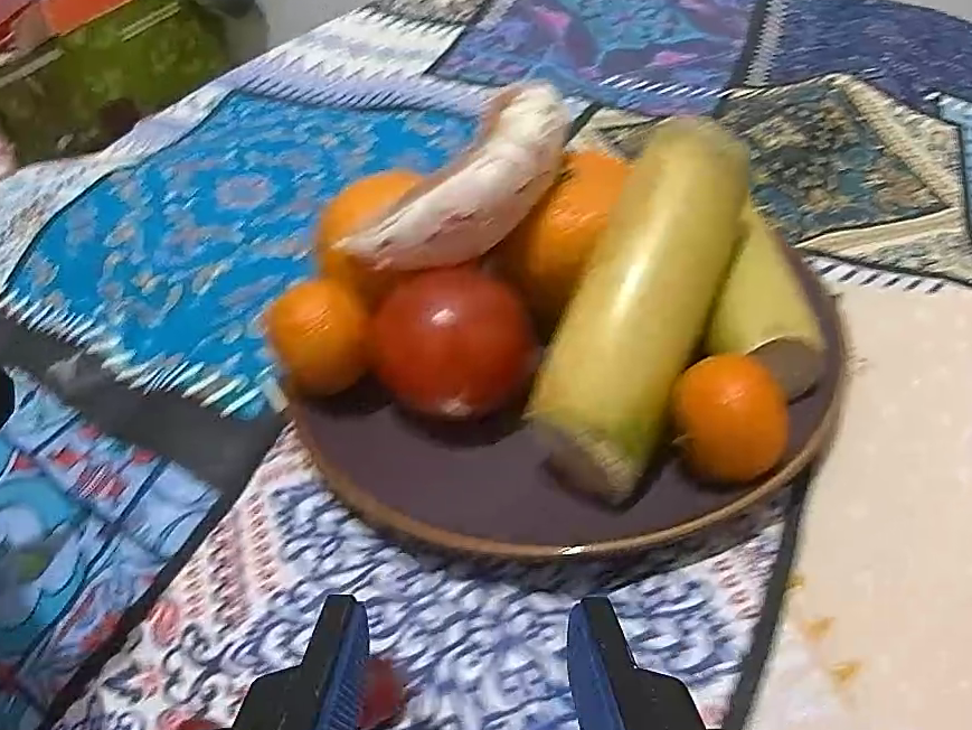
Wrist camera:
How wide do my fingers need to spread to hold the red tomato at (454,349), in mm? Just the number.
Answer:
49
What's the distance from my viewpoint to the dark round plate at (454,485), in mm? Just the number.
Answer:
204
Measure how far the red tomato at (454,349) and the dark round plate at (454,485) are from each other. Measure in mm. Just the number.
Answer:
40
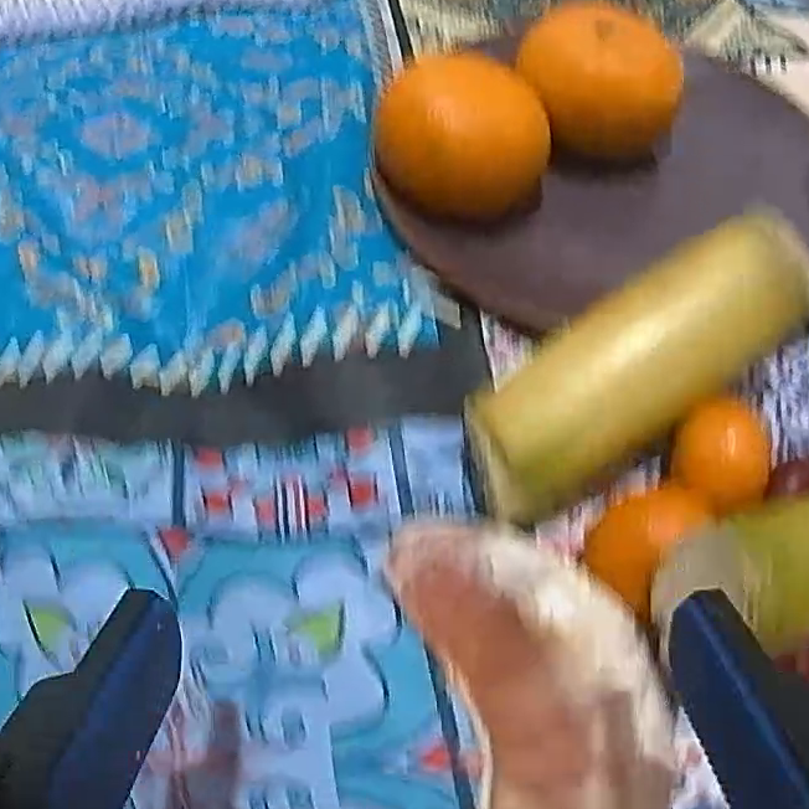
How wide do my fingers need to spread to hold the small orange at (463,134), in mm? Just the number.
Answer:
61
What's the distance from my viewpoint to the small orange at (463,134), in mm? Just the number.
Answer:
236
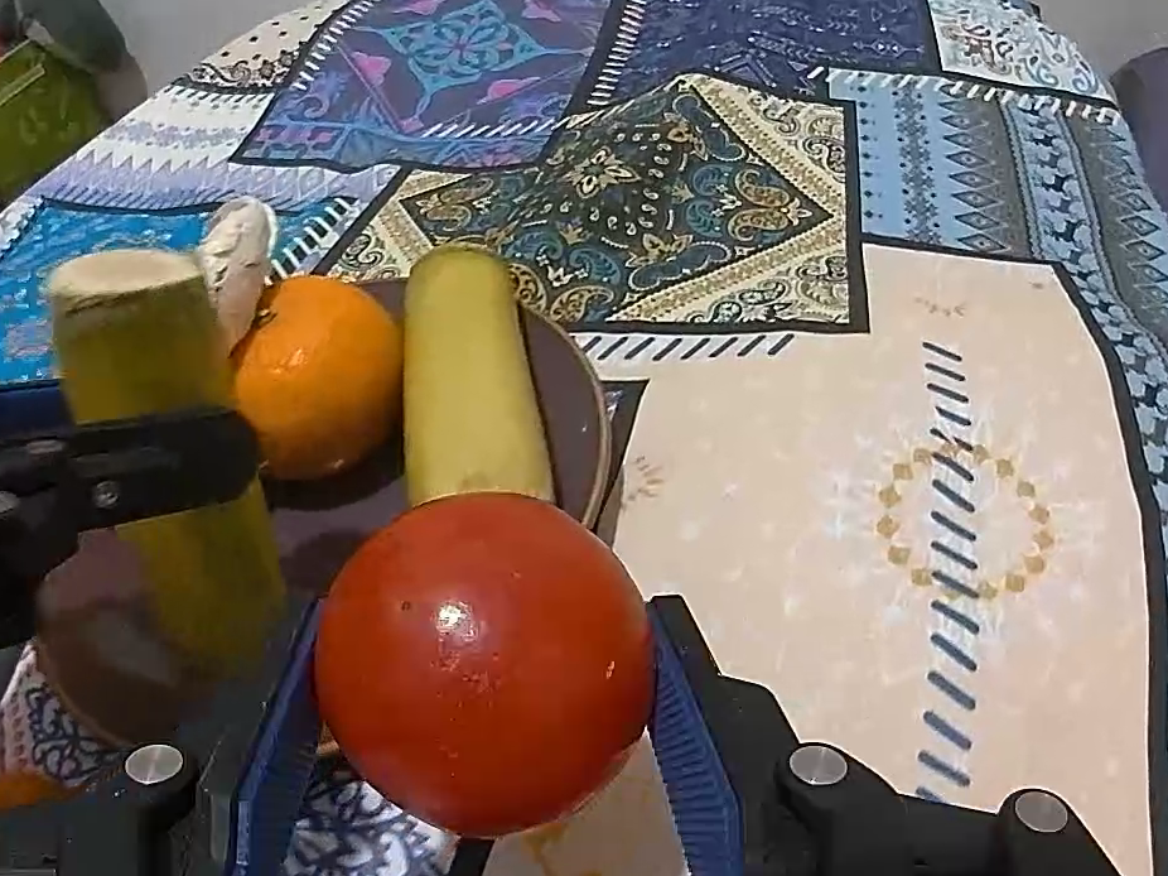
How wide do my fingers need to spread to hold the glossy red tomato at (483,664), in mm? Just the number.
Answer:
44
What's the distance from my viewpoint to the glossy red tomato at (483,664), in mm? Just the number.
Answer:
88
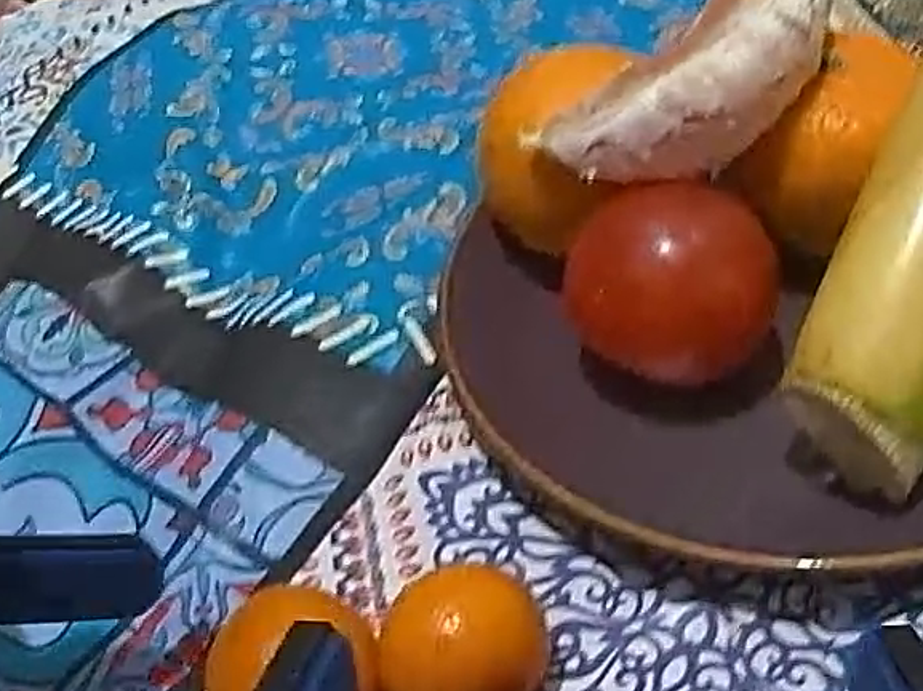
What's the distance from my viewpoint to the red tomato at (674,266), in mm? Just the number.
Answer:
211
